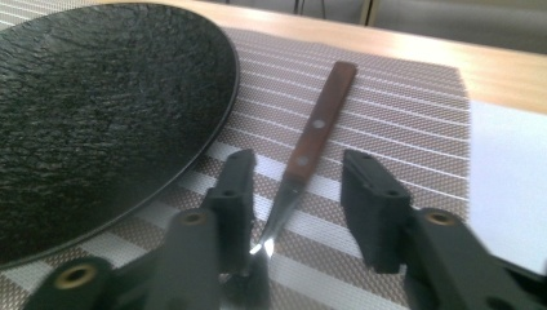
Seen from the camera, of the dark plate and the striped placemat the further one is the dark plate.
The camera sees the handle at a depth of fourteen centimetres.
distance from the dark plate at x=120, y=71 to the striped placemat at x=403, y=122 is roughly nineteen centimetres
